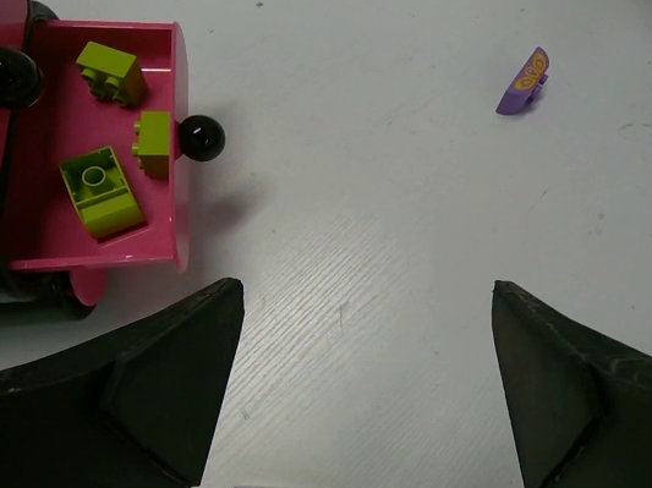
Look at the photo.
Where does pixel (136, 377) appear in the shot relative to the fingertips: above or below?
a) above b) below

b

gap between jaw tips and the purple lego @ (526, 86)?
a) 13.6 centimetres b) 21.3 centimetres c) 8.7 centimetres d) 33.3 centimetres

d

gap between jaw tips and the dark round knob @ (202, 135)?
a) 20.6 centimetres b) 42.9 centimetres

a

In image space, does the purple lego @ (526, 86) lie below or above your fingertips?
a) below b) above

b

